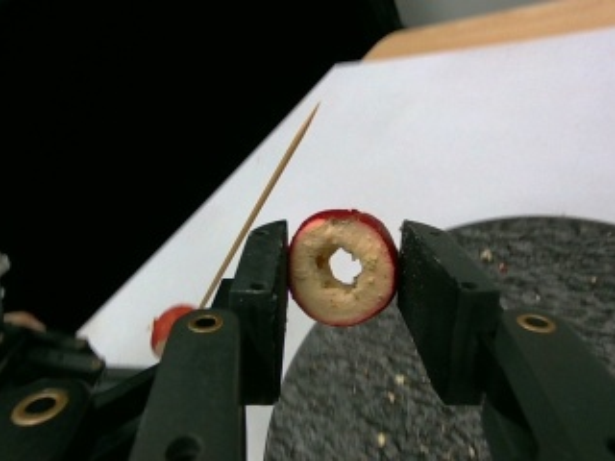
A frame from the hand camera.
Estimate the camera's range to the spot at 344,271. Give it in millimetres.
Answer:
292mm
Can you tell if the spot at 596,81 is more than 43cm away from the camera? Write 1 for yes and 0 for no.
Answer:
0
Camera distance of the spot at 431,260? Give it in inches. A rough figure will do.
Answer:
3in
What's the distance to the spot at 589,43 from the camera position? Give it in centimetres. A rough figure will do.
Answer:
31cm
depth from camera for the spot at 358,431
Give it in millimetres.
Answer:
198mm
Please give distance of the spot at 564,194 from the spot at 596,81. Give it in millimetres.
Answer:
102mm
